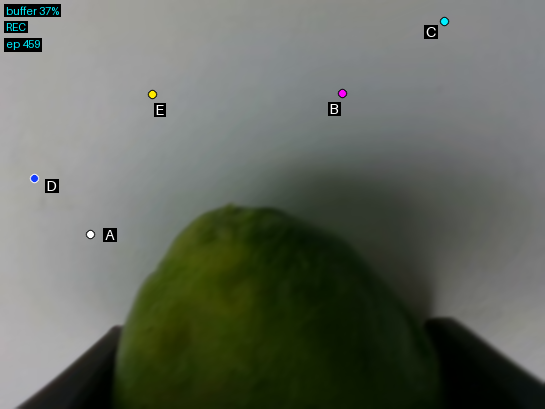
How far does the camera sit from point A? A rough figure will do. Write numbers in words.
Thirteen centimetres

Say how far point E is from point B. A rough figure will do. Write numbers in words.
Five centimetres

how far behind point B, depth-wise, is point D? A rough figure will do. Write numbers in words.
Two centimetres

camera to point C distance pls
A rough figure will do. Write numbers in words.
Ten centimetres

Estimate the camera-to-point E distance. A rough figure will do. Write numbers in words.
Eleven centimetres

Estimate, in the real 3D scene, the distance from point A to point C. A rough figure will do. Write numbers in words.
Twelve centimetres

